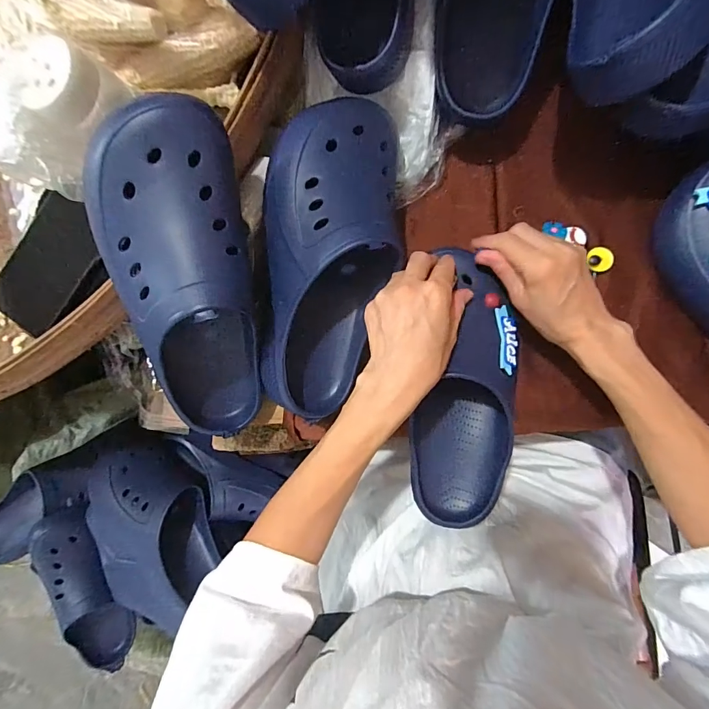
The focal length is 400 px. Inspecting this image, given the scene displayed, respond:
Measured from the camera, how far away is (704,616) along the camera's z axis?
0.908 ft

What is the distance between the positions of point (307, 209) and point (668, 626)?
0.47 m

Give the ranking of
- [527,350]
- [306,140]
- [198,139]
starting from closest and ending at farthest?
[198,139]
[306,140]
[527,350]

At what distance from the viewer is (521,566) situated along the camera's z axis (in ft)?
1.33

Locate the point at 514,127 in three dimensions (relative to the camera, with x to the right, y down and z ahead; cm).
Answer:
(17.8, -25.2, 44.9)

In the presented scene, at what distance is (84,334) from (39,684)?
155.8 cm

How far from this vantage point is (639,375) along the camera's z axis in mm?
333

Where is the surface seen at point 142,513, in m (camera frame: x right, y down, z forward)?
(-0.308, 0.231, 0.586)

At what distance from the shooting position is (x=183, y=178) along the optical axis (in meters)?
0.30

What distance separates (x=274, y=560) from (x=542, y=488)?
1.085 feet

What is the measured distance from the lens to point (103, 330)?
1.297 ft

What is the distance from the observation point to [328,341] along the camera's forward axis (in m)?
0.41

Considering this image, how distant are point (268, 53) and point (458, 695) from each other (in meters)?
0.51

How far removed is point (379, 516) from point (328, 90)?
469 mm

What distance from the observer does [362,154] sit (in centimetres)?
37.1

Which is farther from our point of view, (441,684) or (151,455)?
(151,455)

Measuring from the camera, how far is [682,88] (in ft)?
1.12

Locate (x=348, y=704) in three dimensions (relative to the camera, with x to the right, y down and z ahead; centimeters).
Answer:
(-0.3, 20.5, 23.7)

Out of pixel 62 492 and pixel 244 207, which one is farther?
pixel 62 492

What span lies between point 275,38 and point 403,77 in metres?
0.12

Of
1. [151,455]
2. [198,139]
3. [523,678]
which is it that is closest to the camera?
[523,678]

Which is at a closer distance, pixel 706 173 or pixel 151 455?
pixel 706 173

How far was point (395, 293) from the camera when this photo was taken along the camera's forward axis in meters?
0.31
